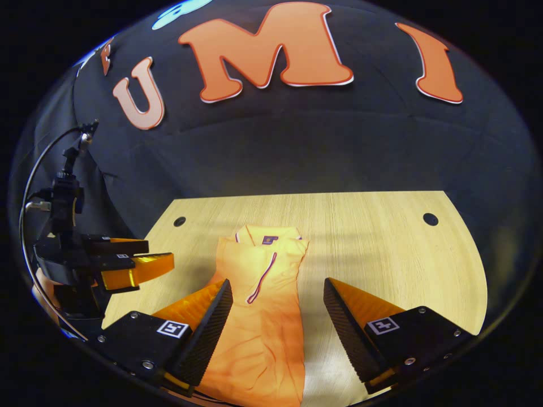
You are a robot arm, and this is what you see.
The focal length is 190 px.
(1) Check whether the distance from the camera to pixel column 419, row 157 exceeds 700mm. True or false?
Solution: false
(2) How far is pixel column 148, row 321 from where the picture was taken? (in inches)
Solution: Roughly 2.3in from the viewpoint.
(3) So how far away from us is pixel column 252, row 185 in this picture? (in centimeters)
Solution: Looks like 61.7cm.
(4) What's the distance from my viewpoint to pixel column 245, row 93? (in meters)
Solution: Maybe 0.347m.
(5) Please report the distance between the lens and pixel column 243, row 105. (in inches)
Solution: 14.9in from the camera.
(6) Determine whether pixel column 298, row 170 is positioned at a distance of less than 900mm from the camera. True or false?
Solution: true
